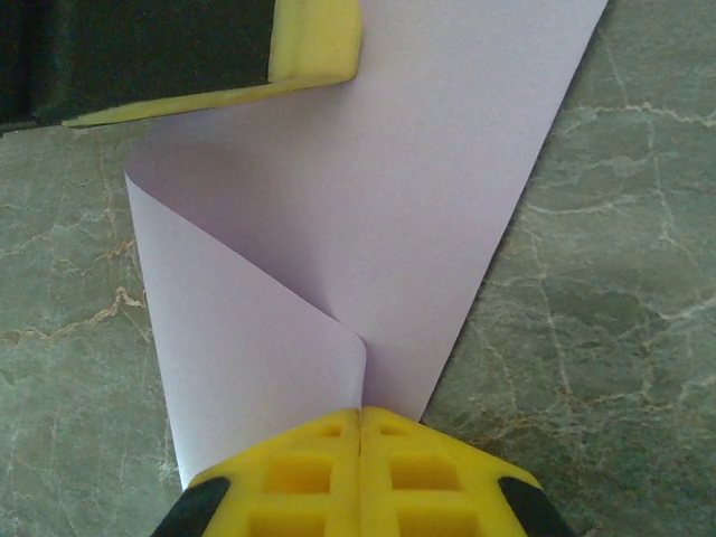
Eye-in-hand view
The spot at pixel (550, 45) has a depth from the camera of 9 centimetres.
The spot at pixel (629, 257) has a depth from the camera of 8 centimetres.
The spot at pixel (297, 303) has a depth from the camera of 11 centimetres.
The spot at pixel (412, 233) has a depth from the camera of 10 centimetres.
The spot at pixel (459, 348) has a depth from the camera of 9 centimetres.
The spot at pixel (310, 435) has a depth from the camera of 8 centimetres.
